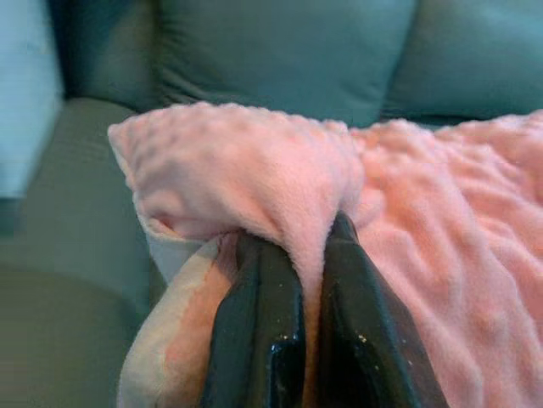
Operator: What's the distance from my viewpoint to the spot at pixel <522, 120>?
A. 18.1 centimeters B. 9.1 centimeters
Robot: A.
Operator: From this vantage point, how far off is the spot at pixel <176, 254>?
A. 32.7 centimeters B. 11.5 centimeters C. 19.4 centimeters D. 6.8 centimeters
Robot: B.
Operator: Is it the spot at pixel <283, 233> or the spot at pixel <442, 179> that's farther from the camera?
A. the spot at pixel <283, 233> B. the spot at pixel <442, 179>
Robot: B.
Operator: Which sits further from the lens, the spot at pixel <471, 191> or the spot at pixel <507, 393>?
A. the spot at pixel <471, 191> B. the spot at pixel <507, 393>
Robot: A.
Operator: How far apart are the spot at pixel <176, 254> and the spot at pixel <270, 150> in real space, point to point?
A. 5.0 centimeters B. 3.2 centimeters
Robot: A.
